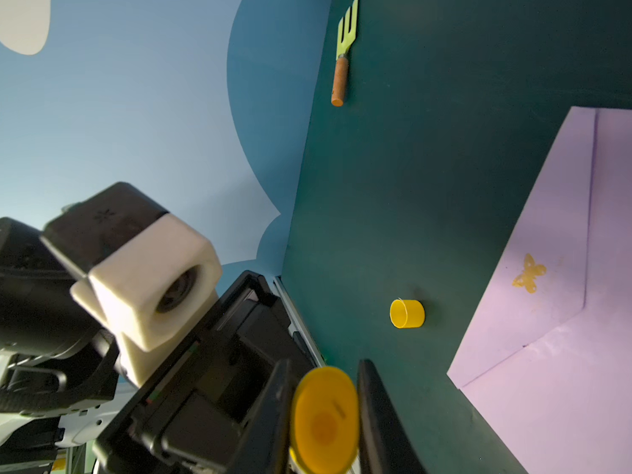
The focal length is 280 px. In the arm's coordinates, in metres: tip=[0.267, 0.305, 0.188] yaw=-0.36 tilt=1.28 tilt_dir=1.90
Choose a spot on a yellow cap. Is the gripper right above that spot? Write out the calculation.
Yellow cap: pixel (325, 428)
Going straight down, the gripper lands at: (602, 364)
Error right in the picture ~ 0.015 m (as if seen from straight overhead; perspective puts the point's pixel left of the landing spot)
Error up in the picture ~ -0.008 m
Picture right, in the arm's axes = (cos(yaw), sin(yaw)) = (cos(-0.36), sin(-0.36)) = (0.936, -0.352)
Picture up, in the arm's axes = (-sin(yaw), cos(yaw)) = (0.352, 0.936)
Move = error right * picture right + error up * picture up = 0.015 * (0.936, -0.352) + (-0.008) * (0.352, 0.936) = (0.011, -0.013) m
New position = tip + move = (0.267, 0.305) + (0.011, -0.013) = (0.278, 0.292) m
Distance to move = sqrt(0.011**2 + (-0.013)**2) = 0.017 m
Lined up (within 0.02 m)? 0.017 < 0.02, so yes
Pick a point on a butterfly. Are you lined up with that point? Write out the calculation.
Butterfly: pixel (534, 270)
Going straight down, the gripper lands at: (602, 364)
Error right in the picture ~ -0.022 m
Error up in the picture ~ 0.056 m
Picture right, in the arm's axes = (cos(yaw), sin(yaw)) = (cos(-0.36), sin(-0.36)) = (0.936, -0.352)
Picture up, in the arm's axes = (-sin(yaw), cos(yaw)) = (0.352, 0.936)
Move = error right * picture right + error up * picture up = -0.022 * (0.936, -0.352) + 0.056 * (0.352, 0.936) = (-0.001, 0.060) m
New position = tip + move = (0.267, 0.305) + (-0.001, 0.060) = (0.266, 0.365) m
Distance to move = sqrt((-0.001)**2 + 0.060**2) = 0.060 m
Lined up (within 0.02 m)? 0.060 >= 0.02, so no
